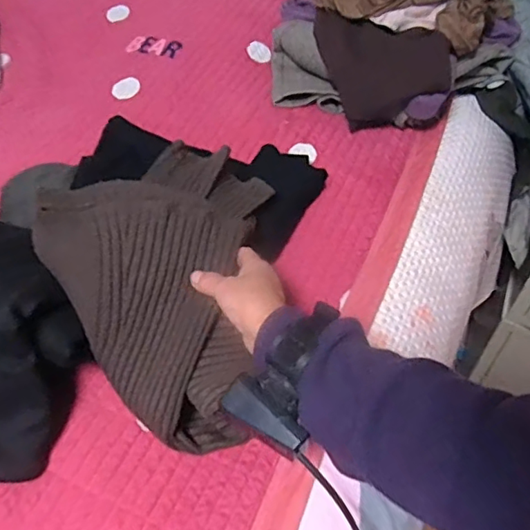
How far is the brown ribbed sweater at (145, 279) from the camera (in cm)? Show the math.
Endpoints: (176, 141), (176, 450)
Actual size ≈ 30.3 cm
Size in pixels = 450 − 141 = 309 px
Focal length ≈ 560 px
Distance from the camera = focal length × actual size / size in pixels = 560 × 30.3 / 309 = 54.9 cm
